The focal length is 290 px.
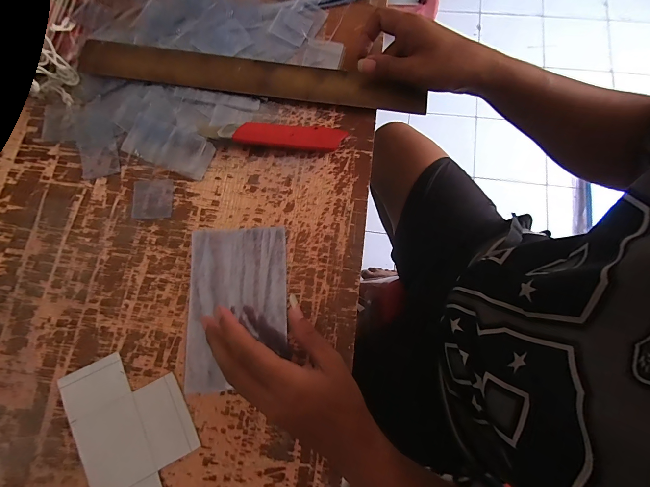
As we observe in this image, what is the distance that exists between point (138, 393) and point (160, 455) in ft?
0.207

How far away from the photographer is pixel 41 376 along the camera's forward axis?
0.303m

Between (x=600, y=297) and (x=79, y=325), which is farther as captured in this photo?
(x=79, y=325)

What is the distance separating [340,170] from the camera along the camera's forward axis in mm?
353

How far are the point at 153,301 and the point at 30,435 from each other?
17.0 centimetres

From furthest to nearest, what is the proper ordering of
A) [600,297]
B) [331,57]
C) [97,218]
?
1. [331,57]
2. [97,218]
3. [600,297]

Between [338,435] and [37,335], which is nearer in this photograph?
[338,435]

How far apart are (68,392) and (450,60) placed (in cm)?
53.3

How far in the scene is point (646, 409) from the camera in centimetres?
16.7

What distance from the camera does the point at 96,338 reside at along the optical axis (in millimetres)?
311

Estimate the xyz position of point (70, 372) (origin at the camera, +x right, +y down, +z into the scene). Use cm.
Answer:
(-26.4, 13.4, 30.1)

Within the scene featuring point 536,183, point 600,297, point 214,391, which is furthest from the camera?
point 536,183

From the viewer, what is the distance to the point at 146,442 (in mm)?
287

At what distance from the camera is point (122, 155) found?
0.354m

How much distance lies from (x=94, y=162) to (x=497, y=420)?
520mm

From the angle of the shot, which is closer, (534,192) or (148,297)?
(148,297)

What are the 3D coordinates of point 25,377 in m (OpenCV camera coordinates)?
(-0.314, 0.140, 0.303)

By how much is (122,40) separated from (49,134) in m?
0.152

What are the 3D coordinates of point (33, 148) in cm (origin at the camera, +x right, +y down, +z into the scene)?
(-36.5, -11.9, 36.1)

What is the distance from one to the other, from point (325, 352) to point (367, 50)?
35.9 cm

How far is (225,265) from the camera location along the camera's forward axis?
0.325 meters

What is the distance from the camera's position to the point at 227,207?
1.119ft

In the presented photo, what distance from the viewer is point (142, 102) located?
1.182ft
